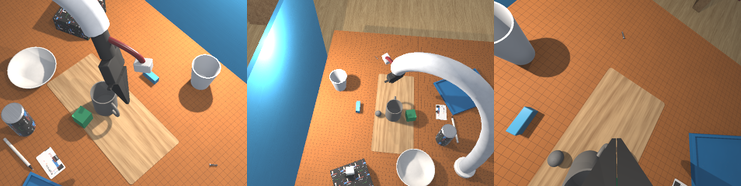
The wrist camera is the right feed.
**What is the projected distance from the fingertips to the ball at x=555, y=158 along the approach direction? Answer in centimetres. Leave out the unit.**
7.8

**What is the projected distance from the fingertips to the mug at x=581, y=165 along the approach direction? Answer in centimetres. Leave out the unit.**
4.5

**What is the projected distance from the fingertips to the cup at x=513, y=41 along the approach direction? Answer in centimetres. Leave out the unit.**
8.7

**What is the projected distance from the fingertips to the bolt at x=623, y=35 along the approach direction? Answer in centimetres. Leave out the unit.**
23.7

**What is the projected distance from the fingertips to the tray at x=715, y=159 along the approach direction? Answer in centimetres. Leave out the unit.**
16.8

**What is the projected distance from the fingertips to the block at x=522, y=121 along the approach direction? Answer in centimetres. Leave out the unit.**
9.6

